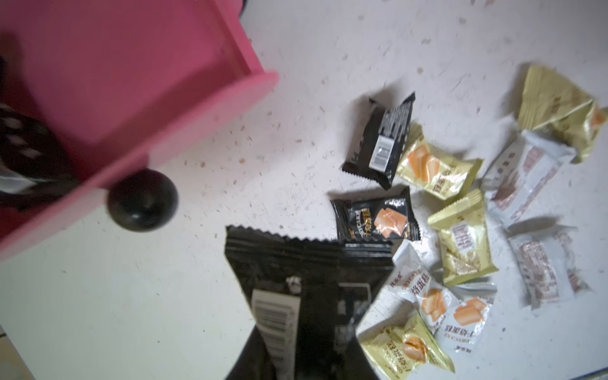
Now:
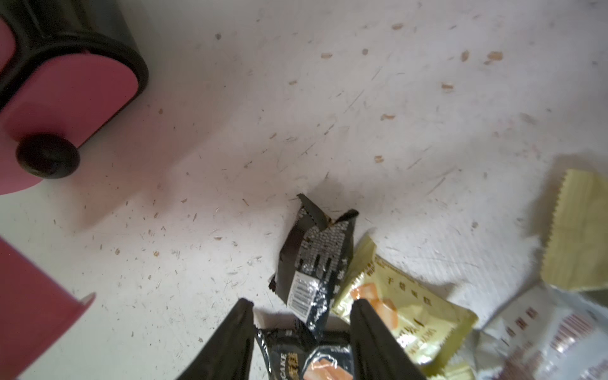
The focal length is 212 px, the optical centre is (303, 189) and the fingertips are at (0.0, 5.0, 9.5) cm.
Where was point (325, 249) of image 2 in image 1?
[398, 118]
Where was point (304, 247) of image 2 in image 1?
[385, 118]
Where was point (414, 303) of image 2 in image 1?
[448, 156]
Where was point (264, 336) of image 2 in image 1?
[341, 203]
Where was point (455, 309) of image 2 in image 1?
[469, 161]
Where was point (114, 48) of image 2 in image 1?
out of view
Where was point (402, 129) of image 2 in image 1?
[435, 49]
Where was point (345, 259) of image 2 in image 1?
[408, 128]
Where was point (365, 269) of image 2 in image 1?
[418, 137]
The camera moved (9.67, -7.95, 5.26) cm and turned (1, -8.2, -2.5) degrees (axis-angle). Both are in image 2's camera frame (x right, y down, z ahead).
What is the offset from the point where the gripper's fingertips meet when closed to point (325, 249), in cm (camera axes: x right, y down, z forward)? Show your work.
Same point in image 1: (398, 118)
Lens distortion: small, but non-square pixels can throw off triangulation
Depth by eye ≈ 11.7 cm
Right of the camera ≈ 1.2 cm
Down from the camera ≈ 3.1 cm
Offset = (right, down, depth) - fingertips = (1.2, 3.1, 11.7) - (0.0, 5.0, 9.5) = (1.2, -1.9, 2.2) cm
Between the fingers? no
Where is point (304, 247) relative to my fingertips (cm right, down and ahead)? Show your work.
Same point in image 1: (385, 118)
Lens distortion: small, but non-square pixels can throw off triangulation
Depth by eye ≈ 11.8 cm
Right of the camera ≈ 0.1 cm
Down from the camera ≈ 3.0 cm
Offset = (right, down, depth) - fingertips = (0.1, 3.0, 11.8) - (0.0, 5.0, 9.5) = (0.1, -2.0, 2.3) cm
Between the fingers? no
